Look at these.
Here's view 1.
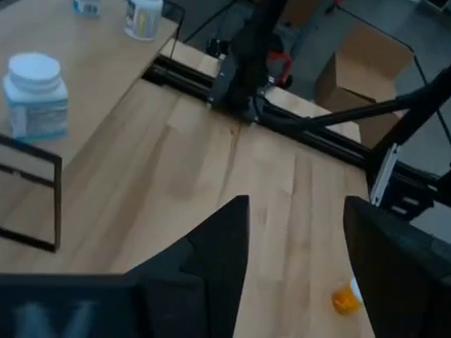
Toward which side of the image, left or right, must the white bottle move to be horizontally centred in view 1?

right

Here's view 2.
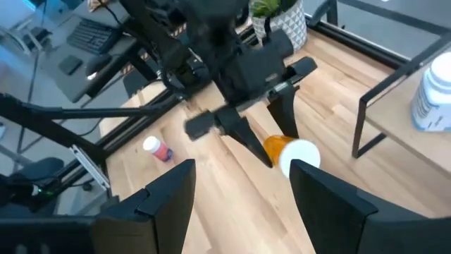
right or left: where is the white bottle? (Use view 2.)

right

